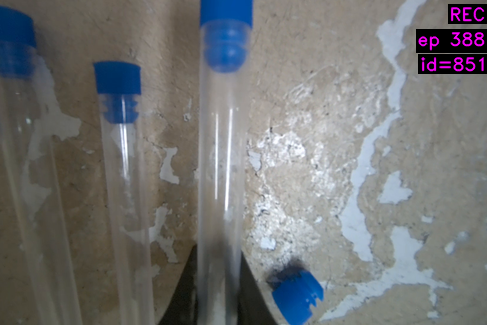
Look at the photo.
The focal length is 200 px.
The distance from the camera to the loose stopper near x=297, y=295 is 9.1 cm.
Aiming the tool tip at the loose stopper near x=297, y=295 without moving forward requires 3.7 cm to the right and 1.0 cm down.
